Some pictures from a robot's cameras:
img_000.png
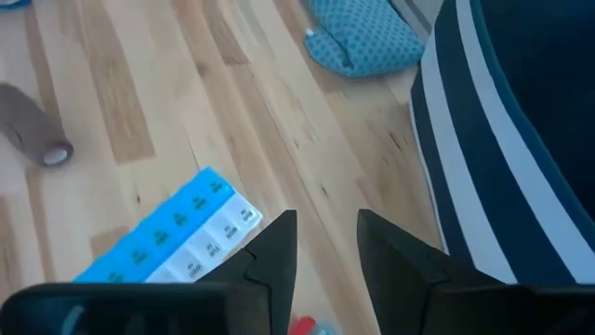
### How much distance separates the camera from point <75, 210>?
roughly 33.2 centimeters

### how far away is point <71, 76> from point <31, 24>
roughly 10.2 centimeters

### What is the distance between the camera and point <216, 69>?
roughly 45.8 centimeters

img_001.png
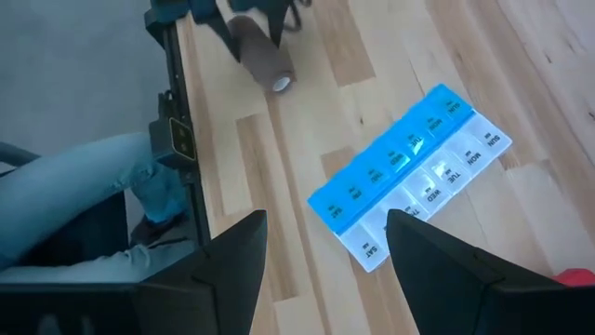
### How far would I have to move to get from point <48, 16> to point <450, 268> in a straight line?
roughly 218.3 centimeters

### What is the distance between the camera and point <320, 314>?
roughly 30.2 centimeters

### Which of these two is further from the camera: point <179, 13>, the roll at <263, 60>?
point <179, 13>

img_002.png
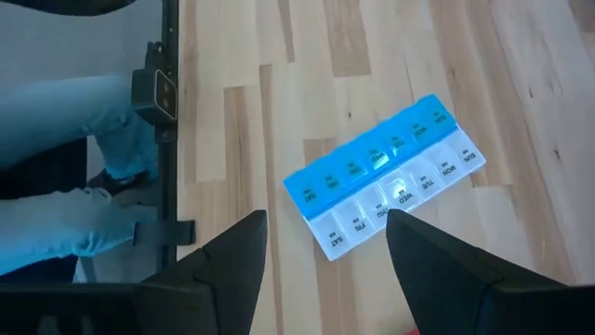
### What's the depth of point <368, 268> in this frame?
roughly 30.9 centimeters

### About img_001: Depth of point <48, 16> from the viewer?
roughly 157.0 centimeters

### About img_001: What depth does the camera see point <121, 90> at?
roughly 136.2 centimeters

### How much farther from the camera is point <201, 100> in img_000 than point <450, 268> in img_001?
36.1 centimeters

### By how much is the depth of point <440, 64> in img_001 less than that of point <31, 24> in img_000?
5.8 centimeters

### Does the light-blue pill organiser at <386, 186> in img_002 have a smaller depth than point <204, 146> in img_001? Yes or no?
yes

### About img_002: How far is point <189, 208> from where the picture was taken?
roughly 32.5 centimeters

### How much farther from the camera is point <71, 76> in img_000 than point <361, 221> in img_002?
10.6 centimeters

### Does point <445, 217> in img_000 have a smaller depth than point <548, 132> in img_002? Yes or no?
no

